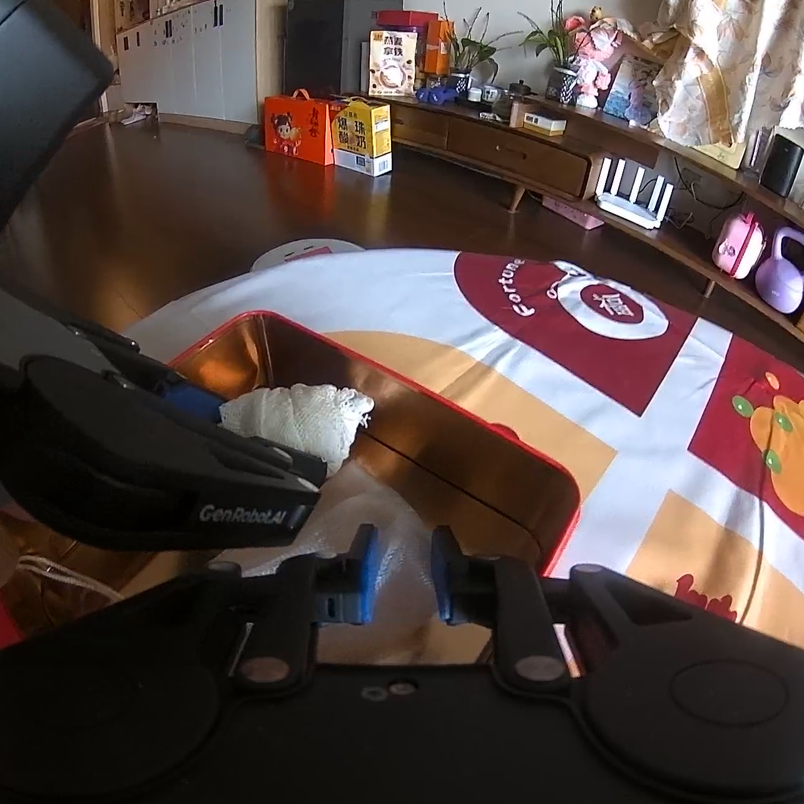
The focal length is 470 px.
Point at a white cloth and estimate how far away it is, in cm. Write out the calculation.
Pixel: (318, 419)
Edge pixels: (250, 391), (354, 437)
Apparent span = √((354 - 250)² + (437 - 391)²) = 114 px
Real span ≈ 4.9 cm
Depth = focal length · real span / apparent span = 470 · 4.9 / 114 = 20.2 cm
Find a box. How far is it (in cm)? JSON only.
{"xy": [363, 122], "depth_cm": 159.9}
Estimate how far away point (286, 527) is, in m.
0.115
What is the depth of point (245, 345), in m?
0.231
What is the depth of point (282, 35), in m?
1.740
